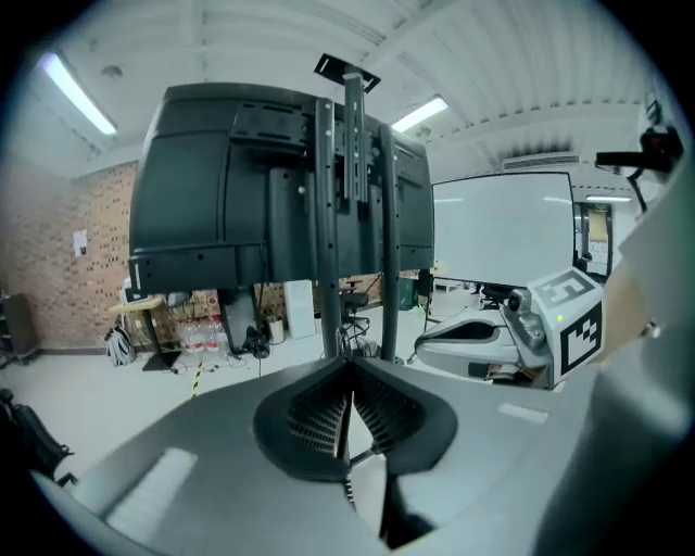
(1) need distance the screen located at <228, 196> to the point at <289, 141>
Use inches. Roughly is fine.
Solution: 8 inches.
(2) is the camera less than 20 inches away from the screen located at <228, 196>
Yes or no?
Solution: Yes.
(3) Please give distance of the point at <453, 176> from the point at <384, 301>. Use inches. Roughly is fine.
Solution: 153 inches.
